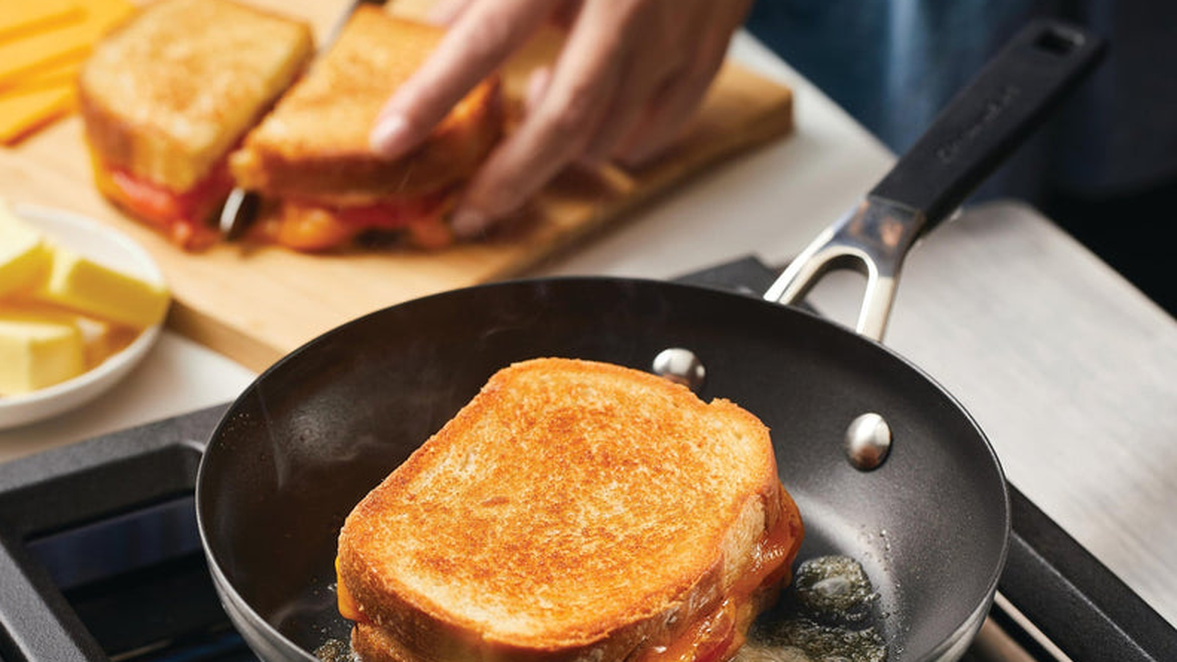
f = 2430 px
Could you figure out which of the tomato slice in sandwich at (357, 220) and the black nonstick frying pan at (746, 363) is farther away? the tomato slice in sandwich
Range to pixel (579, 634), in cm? about 57.0 cm
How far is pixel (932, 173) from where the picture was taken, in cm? about 69.7 cm
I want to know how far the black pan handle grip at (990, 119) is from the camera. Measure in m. about 0.714 m
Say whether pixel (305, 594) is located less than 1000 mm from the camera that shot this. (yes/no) yes
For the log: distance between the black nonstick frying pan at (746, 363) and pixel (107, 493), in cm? about 18.3 cm
